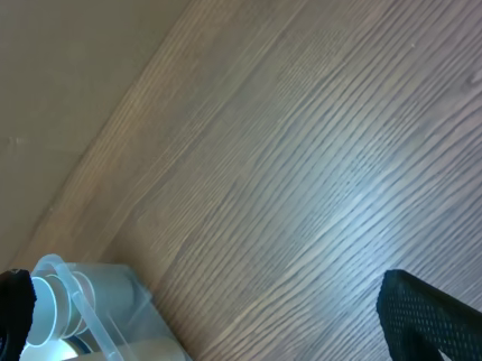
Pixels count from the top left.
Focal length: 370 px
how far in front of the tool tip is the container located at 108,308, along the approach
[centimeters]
~26.5 cm
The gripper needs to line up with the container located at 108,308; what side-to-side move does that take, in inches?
4.7 in left
